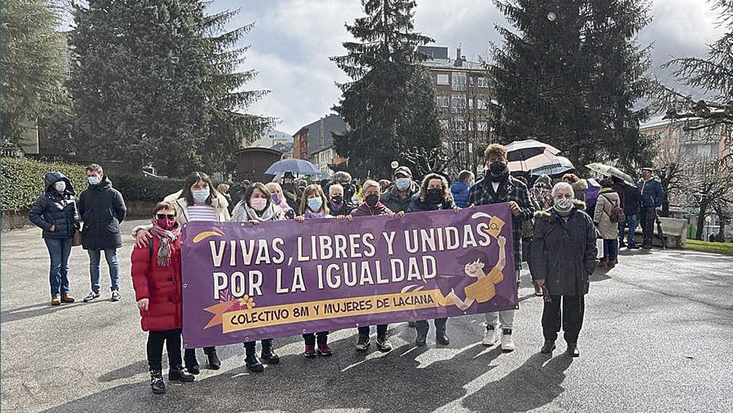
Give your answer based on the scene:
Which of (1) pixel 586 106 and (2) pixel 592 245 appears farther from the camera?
(1) pixel 586 106

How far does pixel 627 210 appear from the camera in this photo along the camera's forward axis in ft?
46.2

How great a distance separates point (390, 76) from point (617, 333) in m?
32.4

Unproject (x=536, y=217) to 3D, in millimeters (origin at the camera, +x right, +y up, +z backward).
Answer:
(1738, -113, -5980)

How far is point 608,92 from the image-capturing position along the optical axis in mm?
27719

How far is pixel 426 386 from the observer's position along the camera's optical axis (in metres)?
5.11

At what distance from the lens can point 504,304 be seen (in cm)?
617

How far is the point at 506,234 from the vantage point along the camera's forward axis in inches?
248

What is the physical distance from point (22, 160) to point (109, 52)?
1084 centimetres

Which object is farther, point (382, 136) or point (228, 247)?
point (382, 136)

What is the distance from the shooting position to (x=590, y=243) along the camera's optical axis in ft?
19.2

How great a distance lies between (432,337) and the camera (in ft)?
22.1

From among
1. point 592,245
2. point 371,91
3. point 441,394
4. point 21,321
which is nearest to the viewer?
point 441,394

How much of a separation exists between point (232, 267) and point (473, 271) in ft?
8.11

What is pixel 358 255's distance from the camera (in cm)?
594

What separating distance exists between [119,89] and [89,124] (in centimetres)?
238

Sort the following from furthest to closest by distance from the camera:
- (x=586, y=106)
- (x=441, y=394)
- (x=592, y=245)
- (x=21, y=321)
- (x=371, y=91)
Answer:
1. (x=371, y=91)
2. (x=586, y=106)
3. (x=21, y=321)
4. (x=592, y=245)
5. (x=441, y=394)

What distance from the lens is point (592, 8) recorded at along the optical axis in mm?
28328

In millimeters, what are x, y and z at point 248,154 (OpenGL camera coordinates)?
(-6909, 3051, -34281)

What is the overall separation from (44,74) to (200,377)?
23.7m

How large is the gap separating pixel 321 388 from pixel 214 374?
3.71ft

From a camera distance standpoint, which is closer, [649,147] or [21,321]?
[21,321]

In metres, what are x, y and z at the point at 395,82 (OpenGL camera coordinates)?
(1.89, 8.03, -37.97)
